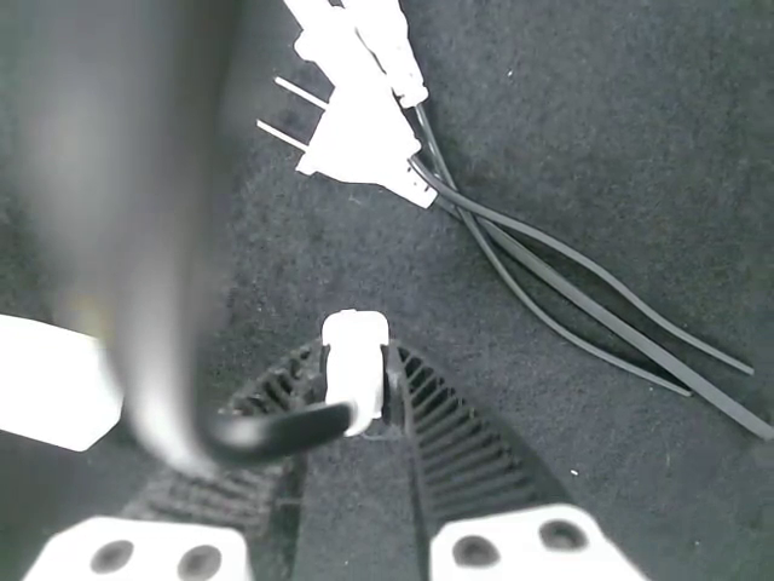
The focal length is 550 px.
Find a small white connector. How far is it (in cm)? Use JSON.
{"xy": [356, 335], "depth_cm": 12.7}
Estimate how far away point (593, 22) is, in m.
0.149
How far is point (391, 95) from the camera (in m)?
0.144
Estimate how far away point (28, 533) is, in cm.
19.8
